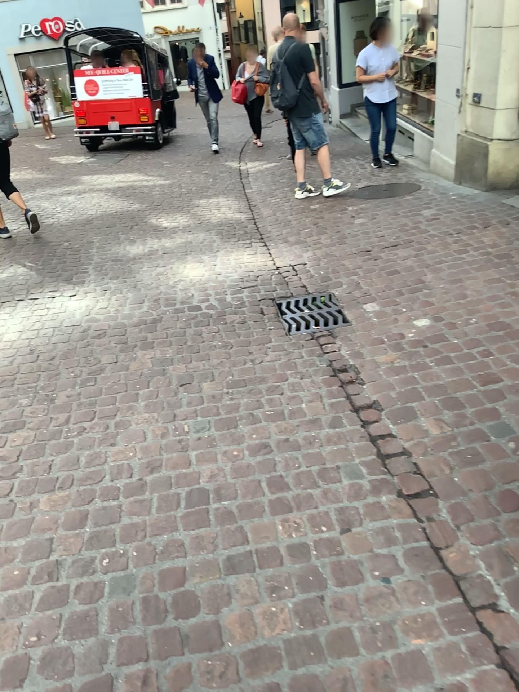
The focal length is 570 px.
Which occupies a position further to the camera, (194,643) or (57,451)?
(57,451)

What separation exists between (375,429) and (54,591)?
132cm

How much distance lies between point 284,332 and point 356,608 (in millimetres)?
1798

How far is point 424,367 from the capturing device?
107 inches

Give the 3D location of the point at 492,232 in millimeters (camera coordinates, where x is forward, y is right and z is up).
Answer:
(4176, 1701, 771)

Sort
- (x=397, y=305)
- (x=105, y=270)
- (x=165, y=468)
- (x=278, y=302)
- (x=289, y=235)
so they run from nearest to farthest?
(x=165, y=468), (x=397, y=305), (x=278, y=302), (x=105, y=270), (x=289, y=235)

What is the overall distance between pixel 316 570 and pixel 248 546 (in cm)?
24

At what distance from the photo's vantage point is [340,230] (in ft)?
15.5

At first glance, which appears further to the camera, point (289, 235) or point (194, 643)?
point (289, 235)

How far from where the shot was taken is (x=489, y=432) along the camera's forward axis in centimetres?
222

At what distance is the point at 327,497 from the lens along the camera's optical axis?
2031mm

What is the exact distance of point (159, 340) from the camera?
3197 mm

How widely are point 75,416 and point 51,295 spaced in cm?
163

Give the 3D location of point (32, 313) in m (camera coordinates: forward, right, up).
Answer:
(3.64, -1.43, 0.16)

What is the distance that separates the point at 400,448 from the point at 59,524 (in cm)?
128

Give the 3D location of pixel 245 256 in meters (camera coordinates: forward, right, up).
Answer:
(4.40, -0.09, 0.63)

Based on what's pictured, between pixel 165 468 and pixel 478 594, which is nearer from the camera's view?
pixel 478 594

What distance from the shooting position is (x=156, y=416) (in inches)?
99.9

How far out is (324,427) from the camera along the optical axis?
2.40 m

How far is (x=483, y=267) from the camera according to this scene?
3625 millimetres

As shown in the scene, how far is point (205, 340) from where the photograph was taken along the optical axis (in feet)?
10.4

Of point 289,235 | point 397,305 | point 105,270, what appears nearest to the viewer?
point 397,305

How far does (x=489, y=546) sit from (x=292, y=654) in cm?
70
